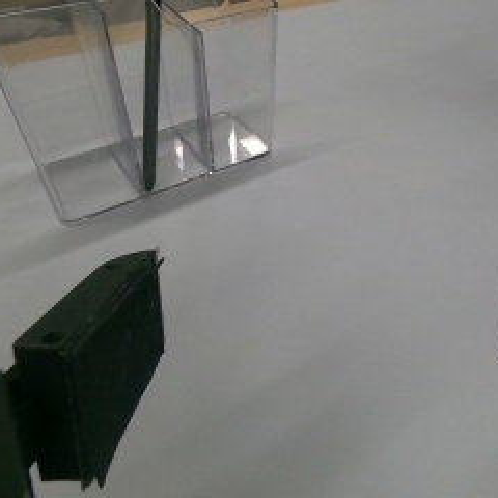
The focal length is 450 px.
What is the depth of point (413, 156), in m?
0.284
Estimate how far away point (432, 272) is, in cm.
21.8
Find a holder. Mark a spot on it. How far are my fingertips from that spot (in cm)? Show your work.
Where the fingertips would meet: at (325, 278), depth ≈ 11.4 cm
Holder: at (135, 77), depth ≈ 19.8 cm
Ahead = object depth − fingertip depth = 19.8 − 11.4 = 8.4 cm
Right of the fingertips ≈ -7.6 cm
Down from the fingertips ≈ -8.3 cm
Straight-line distance = √(ahead² + right² + down²) = √(8.4² + (-7.6)² + (-8.3)²) = 14.0 cm
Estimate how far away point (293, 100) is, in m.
0.326
